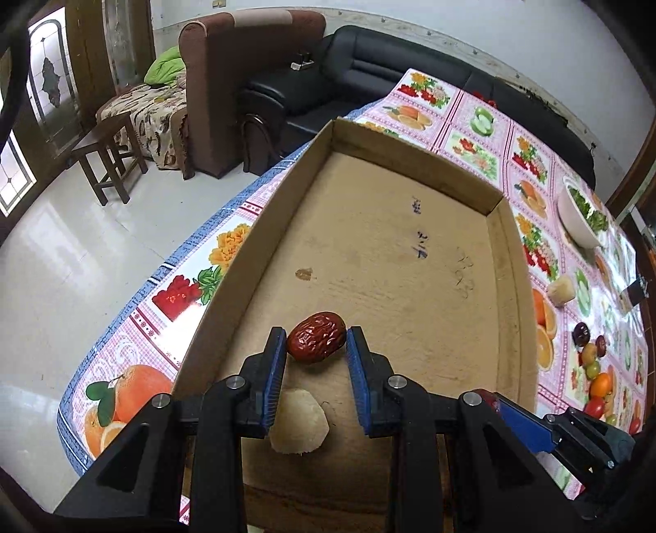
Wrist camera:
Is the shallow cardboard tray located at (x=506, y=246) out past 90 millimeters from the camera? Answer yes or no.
yes

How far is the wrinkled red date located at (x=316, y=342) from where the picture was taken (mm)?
About 116 millimeters from the camera.

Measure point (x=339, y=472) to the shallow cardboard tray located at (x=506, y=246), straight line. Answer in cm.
Estimated: 23.3 centimeters.

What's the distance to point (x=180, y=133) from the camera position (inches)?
The depth is 41.9 inches.

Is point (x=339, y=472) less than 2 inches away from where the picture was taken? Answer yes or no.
no

